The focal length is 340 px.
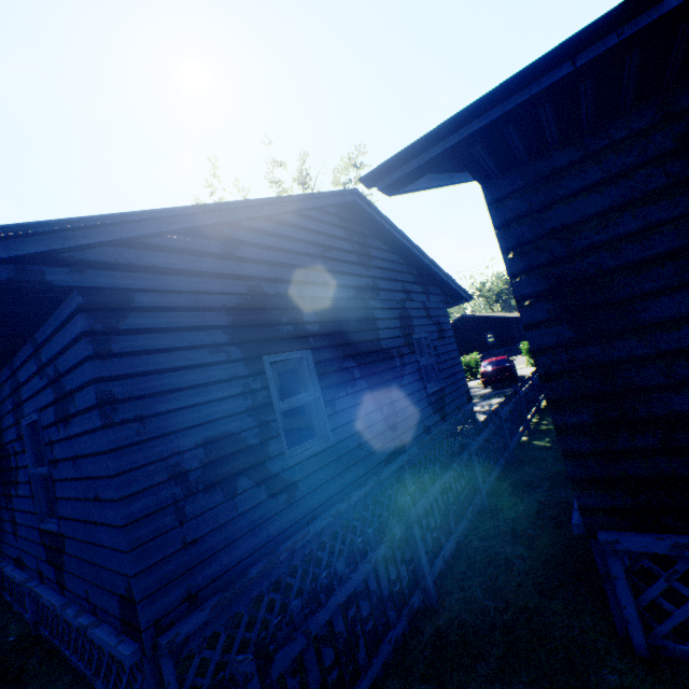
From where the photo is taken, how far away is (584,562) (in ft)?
14.1

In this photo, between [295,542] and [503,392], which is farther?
[503,392]

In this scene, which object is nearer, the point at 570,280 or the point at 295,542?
the point at 570,280

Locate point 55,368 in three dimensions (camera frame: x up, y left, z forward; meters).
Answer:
(-0.28, 3.33, 3.97)

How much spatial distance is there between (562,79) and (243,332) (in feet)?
13.6

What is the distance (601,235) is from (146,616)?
17.3 ft

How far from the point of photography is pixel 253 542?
4.17 metres

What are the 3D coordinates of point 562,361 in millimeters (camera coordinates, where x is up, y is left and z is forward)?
(-153, -2002, 3164)

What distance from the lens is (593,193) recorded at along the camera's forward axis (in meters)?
2.93

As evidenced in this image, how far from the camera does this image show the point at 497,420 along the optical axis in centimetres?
819

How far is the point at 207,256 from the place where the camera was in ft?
15.4

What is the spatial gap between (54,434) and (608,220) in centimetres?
630

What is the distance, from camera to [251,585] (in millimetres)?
4117

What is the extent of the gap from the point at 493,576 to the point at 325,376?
12.0 feet

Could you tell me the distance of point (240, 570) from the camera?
13.0ft

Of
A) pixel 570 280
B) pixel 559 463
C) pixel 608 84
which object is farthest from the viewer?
pixel 559 463

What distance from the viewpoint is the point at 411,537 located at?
4.30 metres

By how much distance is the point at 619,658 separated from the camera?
120 inches

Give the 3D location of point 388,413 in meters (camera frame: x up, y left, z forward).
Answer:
(-1.45, -0.91, 7.19)

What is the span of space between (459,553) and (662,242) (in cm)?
470

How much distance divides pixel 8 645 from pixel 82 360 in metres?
6.35

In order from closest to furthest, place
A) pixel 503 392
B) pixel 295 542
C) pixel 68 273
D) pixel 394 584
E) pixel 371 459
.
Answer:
pixel 68 273 → pixel 394 584 → pixel 295 542 → pixel 371 459 → pixel 503 392
